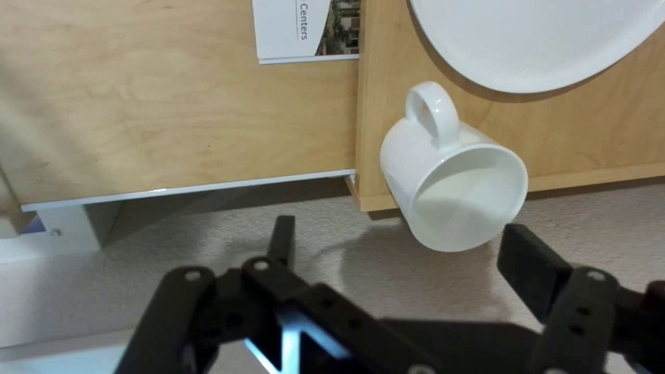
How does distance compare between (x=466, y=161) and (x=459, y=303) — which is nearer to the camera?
(x=466, y=161)

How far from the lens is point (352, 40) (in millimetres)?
329

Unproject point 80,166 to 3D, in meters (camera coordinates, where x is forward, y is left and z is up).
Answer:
(0.341, 0.226, 0.020)

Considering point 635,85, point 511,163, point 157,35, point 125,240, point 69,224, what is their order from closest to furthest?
point 511,163
point 157,35
point 635,85
point 69,224
point 125,240

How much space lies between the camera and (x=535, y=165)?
405 mm

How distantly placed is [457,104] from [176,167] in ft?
0.88

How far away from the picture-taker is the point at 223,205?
0.56 metres

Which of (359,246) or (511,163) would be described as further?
(359,246)

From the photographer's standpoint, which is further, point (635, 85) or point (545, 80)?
point (635, 85)

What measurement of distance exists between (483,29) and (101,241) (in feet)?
1.64

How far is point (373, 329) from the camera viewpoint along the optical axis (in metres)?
0.08

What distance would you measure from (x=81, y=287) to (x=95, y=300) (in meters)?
0.03

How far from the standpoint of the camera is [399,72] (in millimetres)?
322

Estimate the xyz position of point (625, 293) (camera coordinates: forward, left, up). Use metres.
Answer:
(0.118, -0.090, -0.032)

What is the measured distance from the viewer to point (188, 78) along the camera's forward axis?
0.32 m

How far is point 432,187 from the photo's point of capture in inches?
12.31

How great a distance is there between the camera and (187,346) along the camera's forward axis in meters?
0.08

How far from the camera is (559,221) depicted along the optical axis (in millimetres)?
534

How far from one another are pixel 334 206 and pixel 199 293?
46.4cm

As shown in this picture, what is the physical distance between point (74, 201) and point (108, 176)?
44 mm

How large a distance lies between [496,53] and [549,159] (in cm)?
15.0

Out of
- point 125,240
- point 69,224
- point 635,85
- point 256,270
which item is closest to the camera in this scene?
point 256,270

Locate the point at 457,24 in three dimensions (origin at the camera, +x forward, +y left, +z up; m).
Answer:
(0.304, -0.100, 0.131)
